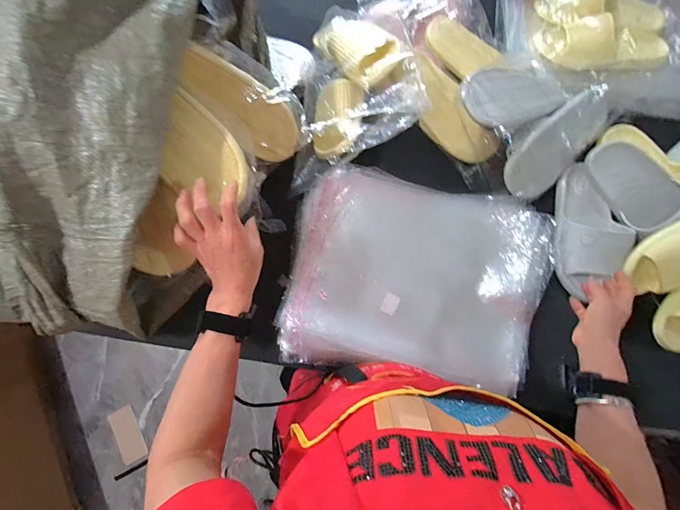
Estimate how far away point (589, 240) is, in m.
0.58
